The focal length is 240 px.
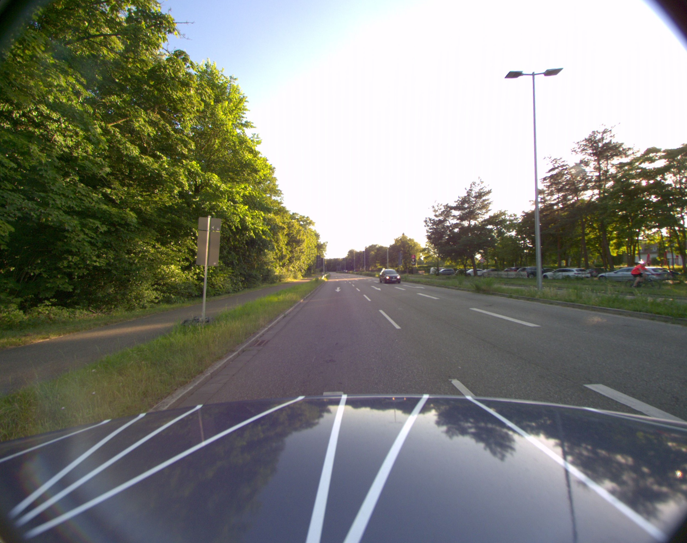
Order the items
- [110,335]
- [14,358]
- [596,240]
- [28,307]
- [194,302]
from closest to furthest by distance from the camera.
[14,358] → [110,335] → [28,307] → [194,302] → [596,240]

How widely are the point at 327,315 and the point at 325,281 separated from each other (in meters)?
27.5

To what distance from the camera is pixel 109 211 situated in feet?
26.7

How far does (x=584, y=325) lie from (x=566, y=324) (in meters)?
0.36

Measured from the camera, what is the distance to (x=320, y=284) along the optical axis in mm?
27453

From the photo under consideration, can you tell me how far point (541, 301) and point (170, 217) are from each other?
625 inches

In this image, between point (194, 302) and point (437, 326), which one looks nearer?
point (437, 326)

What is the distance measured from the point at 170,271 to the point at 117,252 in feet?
9.85

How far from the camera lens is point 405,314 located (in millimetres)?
8879

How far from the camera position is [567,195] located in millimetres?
35802

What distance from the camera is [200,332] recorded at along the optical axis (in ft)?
19.2

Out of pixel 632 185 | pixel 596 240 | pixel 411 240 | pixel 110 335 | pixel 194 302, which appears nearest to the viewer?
pixel 110 335

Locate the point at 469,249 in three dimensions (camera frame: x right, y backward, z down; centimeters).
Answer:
(1812, -3514, -356)

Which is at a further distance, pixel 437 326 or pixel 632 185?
pixel 632 185

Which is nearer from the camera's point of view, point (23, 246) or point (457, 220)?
point (23, 246)

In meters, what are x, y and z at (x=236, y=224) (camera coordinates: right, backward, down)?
(-5.37, -11.95, -2.44)

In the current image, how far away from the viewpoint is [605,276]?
22473 mm

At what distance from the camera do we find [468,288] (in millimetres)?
15883

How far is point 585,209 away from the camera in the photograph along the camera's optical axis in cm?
3437

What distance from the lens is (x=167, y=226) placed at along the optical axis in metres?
10.7

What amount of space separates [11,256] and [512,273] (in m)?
42.4

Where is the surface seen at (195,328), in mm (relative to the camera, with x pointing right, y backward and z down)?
(-3561, -5765, 1301)

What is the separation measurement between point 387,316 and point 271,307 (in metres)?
4.85
